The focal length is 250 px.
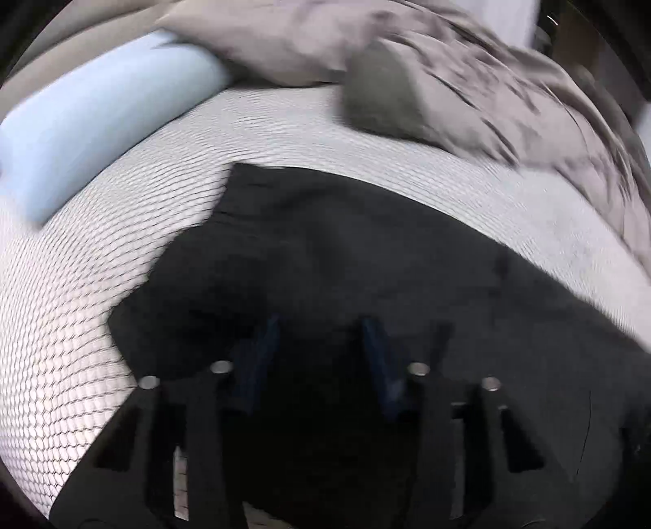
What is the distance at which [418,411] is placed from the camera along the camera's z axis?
0.057m

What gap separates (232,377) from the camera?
0.071 metres

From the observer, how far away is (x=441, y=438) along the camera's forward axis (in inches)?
1.71

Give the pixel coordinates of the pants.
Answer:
[346, 261]

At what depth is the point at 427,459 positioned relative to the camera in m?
0.038

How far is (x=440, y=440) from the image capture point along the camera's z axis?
4.3 cm
